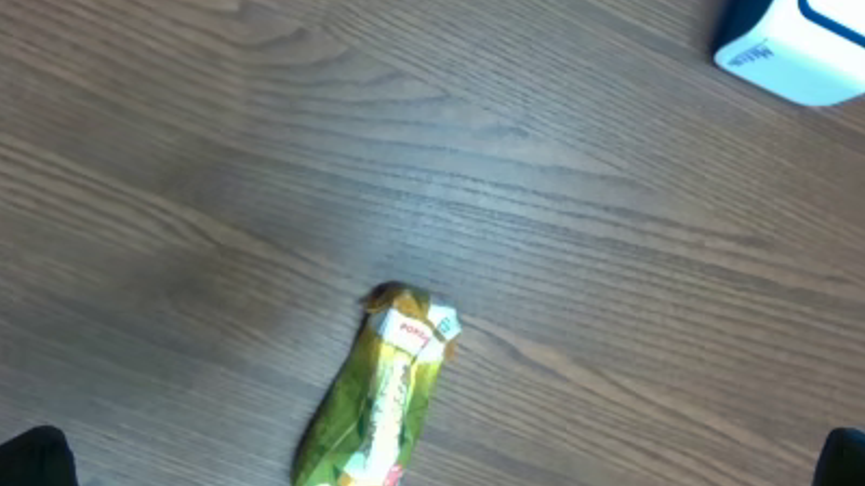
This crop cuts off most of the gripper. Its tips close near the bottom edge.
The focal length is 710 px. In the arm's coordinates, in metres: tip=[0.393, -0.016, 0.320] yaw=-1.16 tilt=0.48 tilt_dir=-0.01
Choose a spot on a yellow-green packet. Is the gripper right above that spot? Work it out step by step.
Yellow-green packet: at (368, 422)
Going straight down, the gripper lands at: (314, 267)
Gap right in the picture ≈ 0.027 m
Gap up in the picture ≈ -0.081 m
Picture right, in the arm's axes = (cos(yaw), sin(yaw)) = (cos(-1.16), sin(-1.16)) = (0.399, -0.917)
Picture up, in the arm's axes = (-sin(yaw), cos(yaw)) = (0.917, 0.399)
Move = gap right × picture right + gap up × picture up = 0.027 × (0.399, -0.917) + (-0.081) × (0.917, 0.399) = (-0.064, -0.057) m
New position = tip + move = (0.393, -0.016) + (-0.064, -0.057) = (0.329, -0.073) m
Distance to move = √((-0.064)² + (-0.057)²) = 0.086 m
Lined up (within 0.02 m)? 0.086 ≥ 0.02, so no
